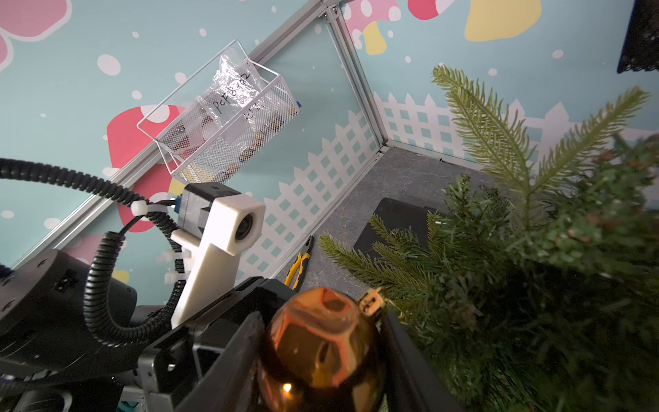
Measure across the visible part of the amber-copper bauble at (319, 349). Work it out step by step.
Actual span ≈ 3.8 cm
Edge pixels: (260, 349), (380, 349)
Span in the image = 380 - 260 = 120 px
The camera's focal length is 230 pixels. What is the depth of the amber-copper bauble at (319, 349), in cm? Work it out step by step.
Distance = focal length × actual span / span in the image = 230 × 3.8 / 120 = 7.3 cm
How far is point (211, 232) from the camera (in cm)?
13.9
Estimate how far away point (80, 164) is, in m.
0.428
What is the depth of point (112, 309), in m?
0.154
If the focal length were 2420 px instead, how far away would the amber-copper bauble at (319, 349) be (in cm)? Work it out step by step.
Distance = focal length × actual span / span in the image = 2420 × 3.8 / 120 = 76.6 cm
